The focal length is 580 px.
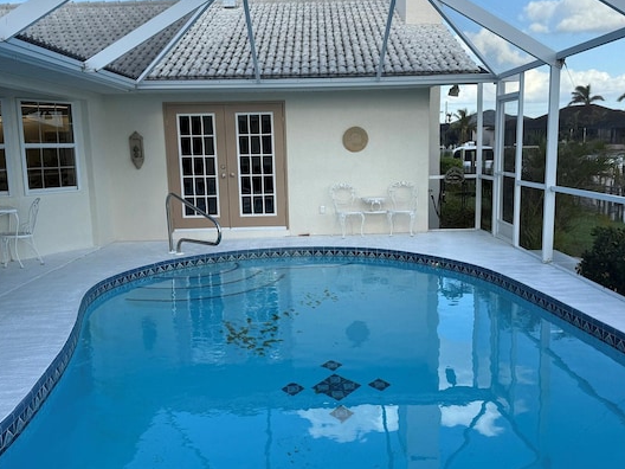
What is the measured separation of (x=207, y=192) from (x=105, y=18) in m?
3.59

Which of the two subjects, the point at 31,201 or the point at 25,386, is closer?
the point at 25,386

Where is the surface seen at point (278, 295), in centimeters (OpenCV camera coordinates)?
(-44, 79, 741)

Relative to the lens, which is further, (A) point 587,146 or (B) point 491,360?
(A) point 587,146

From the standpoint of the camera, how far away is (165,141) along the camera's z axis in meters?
10.2

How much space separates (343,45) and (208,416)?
7883mm

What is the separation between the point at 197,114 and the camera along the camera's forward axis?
10.3 metres

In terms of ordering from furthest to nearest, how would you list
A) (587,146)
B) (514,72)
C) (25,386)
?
(514,72), (587,146), (25,386)

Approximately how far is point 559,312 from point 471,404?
230cm

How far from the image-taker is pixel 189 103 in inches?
401

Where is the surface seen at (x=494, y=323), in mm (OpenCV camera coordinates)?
(1959, 965, 6184)

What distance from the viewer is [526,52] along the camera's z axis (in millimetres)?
7555

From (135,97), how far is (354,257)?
15.6 feet

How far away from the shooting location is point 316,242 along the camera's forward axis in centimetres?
980

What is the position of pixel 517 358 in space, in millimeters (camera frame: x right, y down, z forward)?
(1871, 1128, 5220)

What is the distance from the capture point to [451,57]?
33.9ft

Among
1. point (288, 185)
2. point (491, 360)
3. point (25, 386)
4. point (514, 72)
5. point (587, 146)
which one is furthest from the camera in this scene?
point (288, 185)

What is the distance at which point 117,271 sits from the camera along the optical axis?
788 cm

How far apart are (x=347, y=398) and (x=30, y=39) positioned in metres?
4.67

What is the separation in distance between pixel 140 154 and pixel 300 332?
223 inches

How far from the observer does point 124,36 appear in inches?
276

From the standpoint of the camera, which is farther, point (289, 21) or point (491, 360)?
point (289, 21)

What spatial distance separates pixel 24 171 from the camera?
8.59 meters
